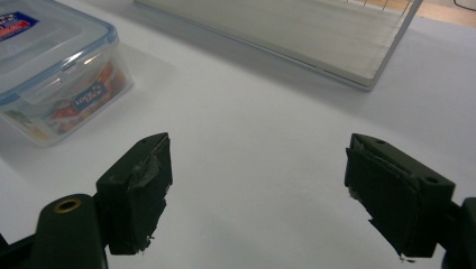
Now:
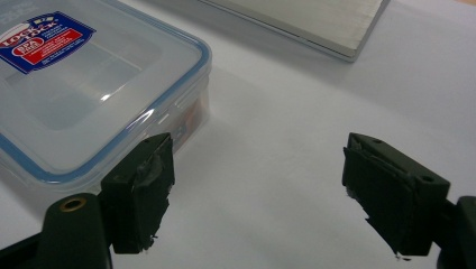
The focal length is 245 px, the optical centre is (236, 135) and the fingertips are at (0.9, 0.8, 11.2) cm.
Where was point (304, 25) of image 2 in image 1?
[321, 56]
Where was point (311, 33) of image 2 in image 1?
[327, 63]
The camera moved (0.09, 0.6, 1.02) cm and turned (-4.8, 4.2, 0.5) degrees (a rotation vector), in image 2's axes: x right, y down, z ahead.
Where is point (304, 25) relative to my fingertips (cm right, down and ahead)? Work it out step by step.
Same point in image 1: (321, 56)
Lens distortion: small
Without the rotation = (321, 56) rotated by (4.8, -4.2, -0.5) degrees = (303, 34)
Parallax in y = 34 − 25 = 9 px, too small to triangulate
Depth ≈ 26.5 cm
Right of the camera = (x − centre x) × depth ÷ focal length = (304 − 236) × 26.5 ÷ 245 = 7.4 cm
Down from the camera = (y − centre y) × depth ÷ focal length = (25 − 135) × 26.5 ÷ 245 = -11.9 cm
From the fingertips = (right, down, depth) − fingertips = (7.4, -11.9, 26.5) − (0.9, 0.8, 11.2) = (6.5, -12.7, 15.3) cm
Between the fingers? no
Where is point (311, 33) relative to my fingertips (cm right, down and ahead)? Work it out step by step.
Same point in image 1: (327, 63)
Lens distortion: small
Without the rotation = (327, 63) rotated by (4.8, -4.2, -0.5) degrees = (309, 41)
Parallax in y = 41 − 33 = 8 px, too small to triangulate
Depth ≈ 25.8 cm
Right of the camera ≈ 7.9 cm
Down from the camera ≈ -10.9 cm
From the fingertips = (right, down, depth) − fingertips = (7.9, -10.9, 25.8) − (0.9, 0.8, 11.2) = (7.0, -11.7, 14.6) cm
Between the fingers? no
